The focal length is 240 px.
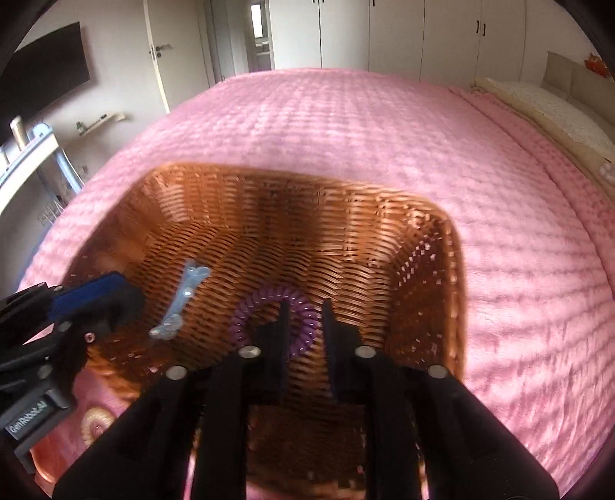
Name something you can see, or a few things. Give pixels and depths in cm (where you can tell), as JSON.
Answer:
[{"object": "pale blue hair clip", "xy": [180, 304], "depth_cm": 16.3}, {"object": "brown wicker basket", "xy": [215, 200], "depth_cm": 20.9}, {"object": "purple spiral hair tie", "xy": [268, 304]}, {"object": "pink bedspread", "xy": [384, 134], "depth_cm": 35.5}]

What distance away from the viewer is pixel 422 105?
50.8cm

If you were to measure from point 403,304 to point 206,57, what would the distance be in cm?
297.8

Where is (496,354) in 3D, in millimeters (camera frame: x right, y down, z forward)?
(155, 85, 132)

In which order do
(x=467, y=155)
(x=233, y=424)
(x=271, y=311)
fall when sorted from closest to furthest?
(x=233, y=424), (x=271, y=311), (x=467, y=155)

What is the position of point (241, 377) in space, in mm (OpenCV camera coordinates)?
(-21, 41, 66)

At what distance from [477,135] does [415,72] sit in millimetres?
1455

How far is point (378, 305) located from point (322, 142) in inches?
10.48

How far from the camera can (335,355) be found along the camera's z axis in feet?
0.256

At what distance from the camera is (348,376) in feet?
0.236

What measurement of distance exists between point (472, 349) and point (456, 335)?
3.15 inches

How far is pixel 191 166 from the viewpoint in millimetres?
202

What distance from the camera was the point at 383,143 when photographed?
0.332 m

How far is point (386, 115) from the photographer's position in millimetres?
422

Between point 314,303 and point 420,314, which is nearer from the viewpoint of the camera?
point 420,314

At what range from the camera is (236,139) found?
35.7 cm

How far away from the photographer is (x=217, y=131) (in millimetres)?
394

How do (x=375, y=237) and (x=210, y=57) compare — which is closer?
(x=375, y=237)
